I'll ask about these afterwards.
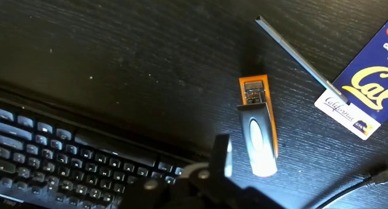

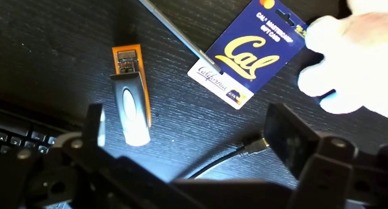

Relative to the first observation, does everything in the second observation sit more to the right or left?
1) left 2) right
1
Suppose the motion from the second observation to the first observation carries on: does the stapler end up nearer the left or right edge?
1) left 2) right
2
